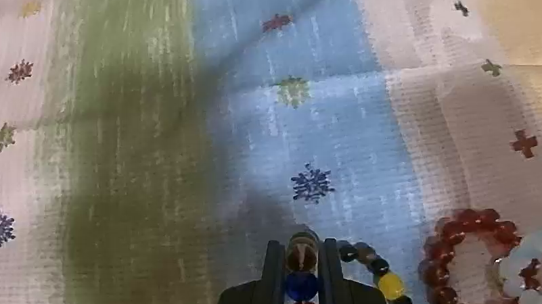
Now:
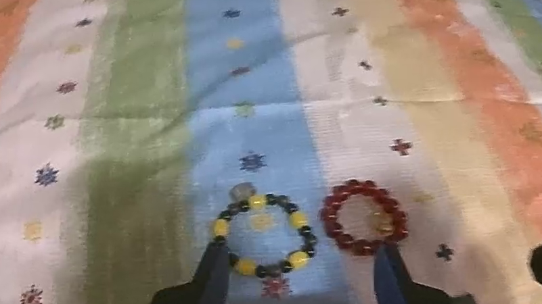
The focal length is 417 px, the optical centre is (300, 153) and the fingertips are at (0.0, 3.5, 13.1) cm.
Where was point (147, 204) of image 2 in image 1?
[151, 274]
